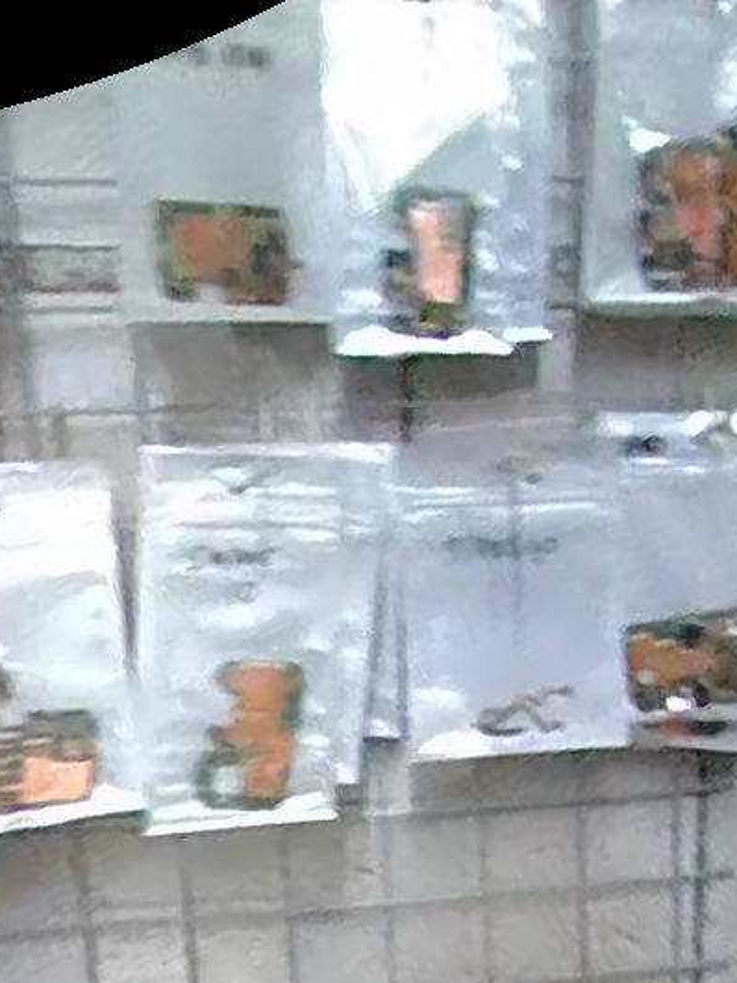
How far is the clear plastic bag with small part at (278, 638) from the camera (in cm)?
47.6
